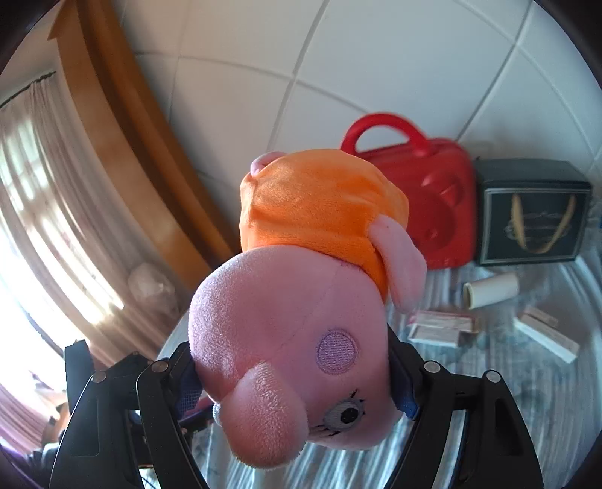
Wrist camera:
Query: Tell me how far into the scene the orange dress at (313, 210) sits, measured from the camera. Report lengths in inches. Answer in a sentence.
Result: The distance between the lens and the orange dress at (313, 210) is 4.5 inches.
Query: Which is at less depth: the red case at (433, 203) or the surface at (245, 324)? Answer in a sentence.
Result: Checking the red case at (433, 203) against the surface at (245, 324), the one with less depth is the surface at (245, 324).
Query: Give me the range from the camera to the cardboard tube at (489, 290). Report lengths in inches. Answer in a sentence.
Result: The cardboard tube at (489, 290) appears at a camera distance of 10.7 inches.
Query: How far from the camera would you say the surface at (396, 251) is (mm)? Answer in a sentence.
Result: Looking through the camera, the surface at (396, 251) is about 107 millimeters away.
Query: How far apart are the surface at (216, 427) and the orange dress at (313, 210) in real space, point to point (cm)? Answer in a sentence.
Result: The distance from the surface at (216, 427) to the orange dress at (313, 210) is 41.7 centimeters.
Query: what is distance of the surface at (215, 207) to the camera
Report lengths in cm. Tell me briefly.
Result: The depth of the surface at (215, 207) is 76.3 centimeters.
